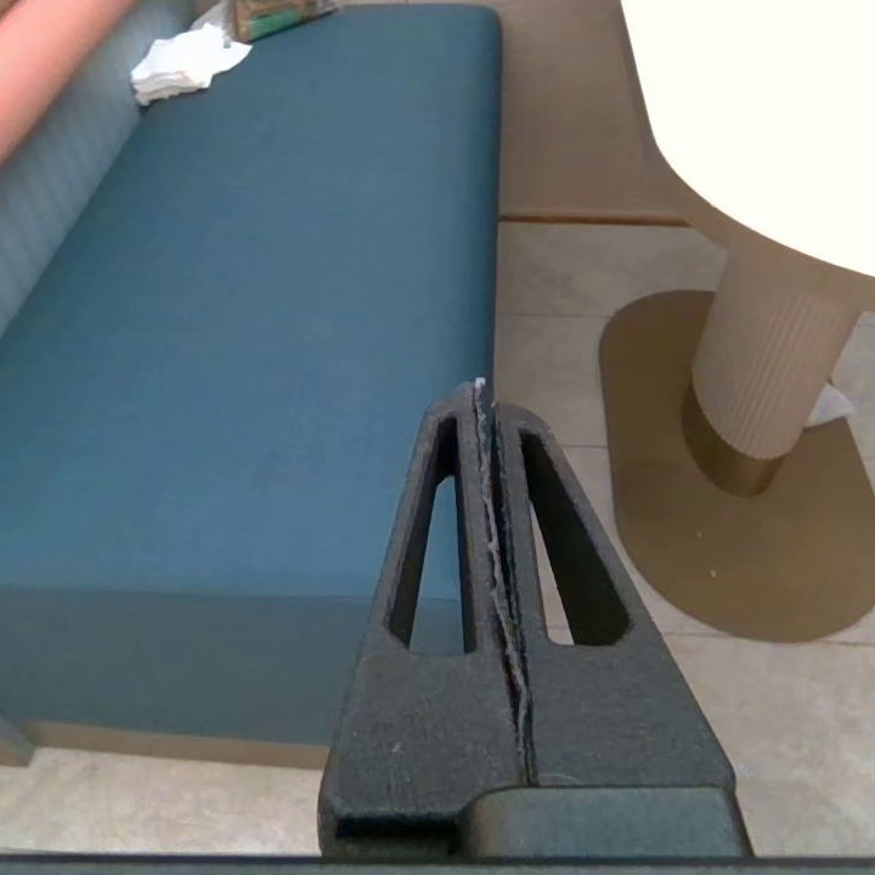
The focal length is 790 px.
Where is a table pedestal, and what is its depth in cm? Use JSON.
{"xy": [748, 508], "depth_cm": 119.4}
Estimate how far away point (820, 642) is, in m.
1.062
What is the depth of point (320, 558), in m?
0.622
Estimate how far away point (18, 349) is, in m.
0.804
